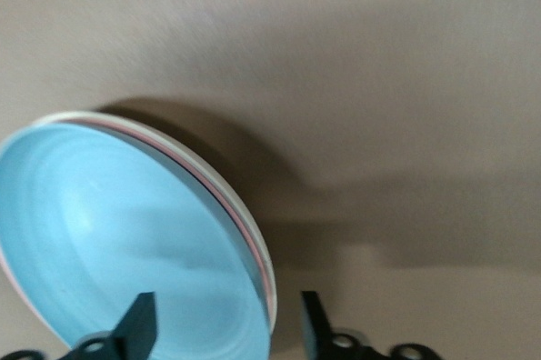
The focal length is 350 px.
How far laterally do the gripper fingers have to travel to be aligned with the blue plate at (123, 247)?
Estimate: 2.5 in left.

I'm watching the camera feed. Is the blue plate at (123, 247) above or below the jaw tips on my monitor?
In the photo, the blue plate at (123, 247) is above the jaw tips.

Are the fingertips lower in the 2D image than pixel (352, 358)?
No.

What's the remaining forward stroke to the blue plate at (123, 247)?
That'd be 1.7 in.

